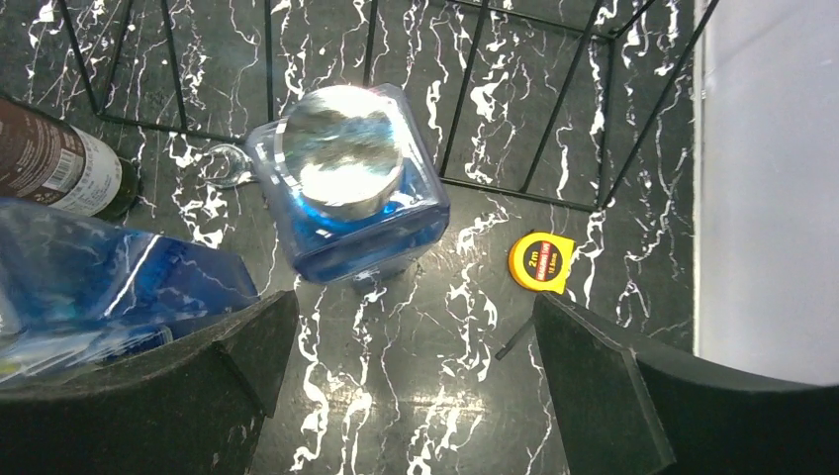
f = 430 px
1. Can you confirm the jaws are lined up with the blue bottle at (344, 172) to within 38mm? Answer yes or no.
no
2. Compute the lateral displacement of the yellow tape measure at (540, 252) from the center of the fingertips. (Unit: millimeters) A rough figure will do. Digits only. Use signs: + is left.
-120
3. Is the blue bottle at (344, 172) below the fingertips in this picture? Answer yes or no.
no
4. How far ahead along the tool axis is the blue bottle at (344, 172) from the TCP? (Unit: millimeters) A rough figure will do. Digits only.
6
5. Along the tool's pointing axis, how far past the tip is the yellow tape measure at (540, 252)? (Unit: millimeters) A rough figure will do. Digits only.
175
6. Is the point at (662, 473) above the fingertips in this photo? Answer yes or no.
no
